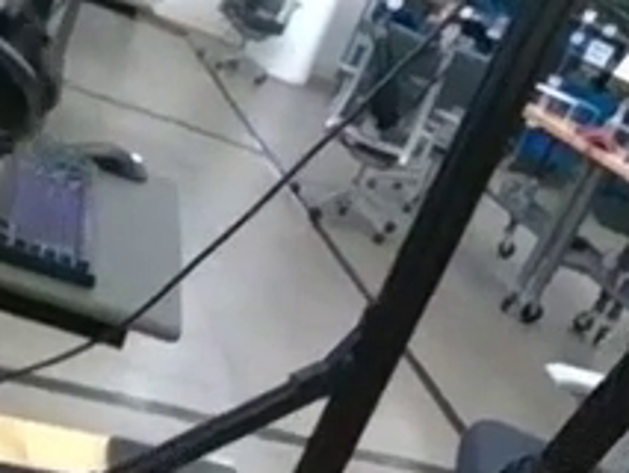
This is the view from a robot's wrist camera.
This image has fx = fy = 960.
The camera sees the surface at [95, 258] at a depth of 1.25 m.
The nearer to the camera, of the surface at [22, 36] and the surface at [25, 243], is the surface at [22, 36].
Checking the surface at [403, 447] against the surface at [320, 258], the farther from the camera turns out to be the surface at [320, 258].
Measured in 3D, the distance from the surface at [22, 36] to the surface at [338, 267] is 4.22 m.
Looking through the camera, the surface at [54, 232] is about 1.23 m away.
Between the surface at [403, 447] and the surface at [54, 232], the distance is 2.24 m.
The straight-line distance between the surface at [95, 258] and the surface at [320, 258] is 3.50 m.
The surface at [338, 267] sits 4.73 m from the camera.
